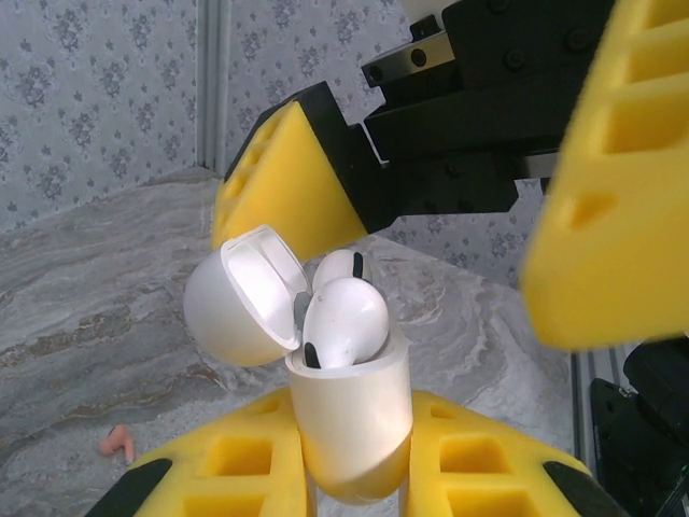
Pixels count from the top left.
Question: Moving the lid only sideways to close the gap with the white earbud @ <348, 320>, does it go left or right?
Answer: right

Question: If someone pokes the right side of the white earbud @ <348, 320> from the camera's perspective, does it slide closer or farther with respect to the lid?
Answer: closer

